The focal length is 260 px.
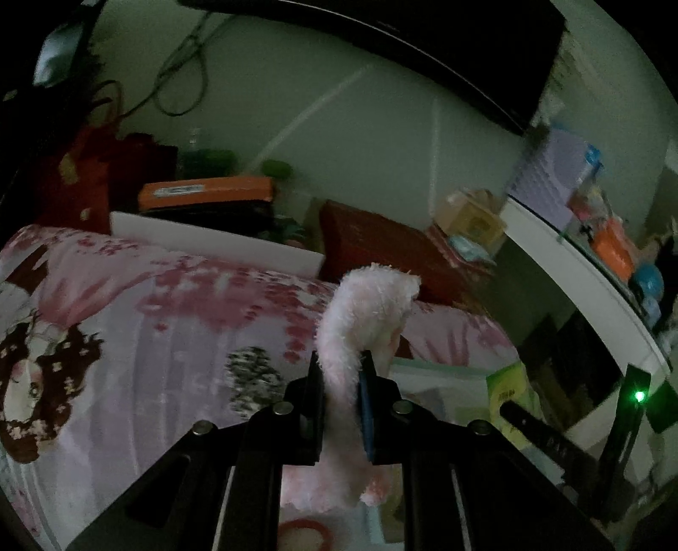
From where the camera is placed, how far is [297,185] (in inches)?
25.97

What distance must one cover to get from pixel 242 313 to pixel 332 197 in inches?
19.04

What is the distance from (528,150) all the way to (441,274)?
59.7cm

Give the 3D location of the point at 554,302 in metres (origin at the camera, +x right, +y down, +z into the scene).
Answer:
(1.405, 0.073, 1.257)

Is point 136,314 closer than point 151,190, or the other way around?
point 136,314

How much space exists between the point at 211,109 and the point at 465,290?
2.878 feet

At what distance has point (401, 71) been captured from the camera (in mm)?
482

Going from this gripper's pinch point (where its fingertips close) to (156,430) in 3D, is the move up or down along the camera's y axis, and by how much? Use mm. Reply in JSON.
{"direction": "down", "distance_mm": 95}

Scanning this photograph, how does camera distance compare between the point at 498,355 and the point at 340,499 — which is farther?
the point at 498,355

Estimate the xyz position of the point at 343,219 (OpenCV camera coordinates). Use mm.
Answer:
(12, -171, 602)

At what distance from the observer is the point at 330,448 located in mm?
85

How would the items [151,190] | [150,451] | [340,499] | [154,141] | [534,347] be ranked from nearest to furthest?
[340,499]
[150,451]
[151,190]
[154,141]
[534,347]

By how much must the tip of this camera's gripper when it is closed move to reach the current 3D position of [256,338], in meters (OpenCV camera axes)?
(-0.102, 0.023, 0.182)

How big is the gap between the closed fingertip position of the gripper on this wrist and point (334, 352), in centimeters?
3.1

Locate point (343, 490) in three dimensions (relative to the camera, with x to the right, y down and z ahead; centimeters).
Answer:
(0.2, 7.7, 8.0)

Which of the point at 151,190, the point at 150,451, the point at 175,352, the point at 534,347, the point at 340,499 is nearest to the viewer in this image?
the point at 340,499

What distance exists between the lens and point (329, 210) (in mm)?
631

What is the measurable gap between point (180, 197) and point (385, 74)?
0.571m

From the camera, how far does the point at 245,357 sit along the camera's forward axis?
246mm

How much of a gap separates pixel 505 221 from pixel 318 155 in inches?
24.89

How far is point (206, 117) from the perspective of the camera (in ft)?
1.588

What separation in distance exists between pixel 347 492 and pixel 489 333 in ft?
1.870

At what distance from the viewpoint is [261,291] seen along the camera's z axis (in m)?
0.380

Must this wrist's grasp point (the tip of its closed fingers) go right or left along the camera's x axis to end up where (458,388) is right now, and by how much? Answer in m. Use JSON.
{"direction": "right", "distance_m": 0.190}

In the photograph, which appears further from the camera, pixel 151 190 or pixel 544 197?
pixel 544 197

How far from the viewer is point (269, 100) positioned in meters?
0.501

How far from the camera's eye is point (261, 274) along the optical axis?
1.366 feet
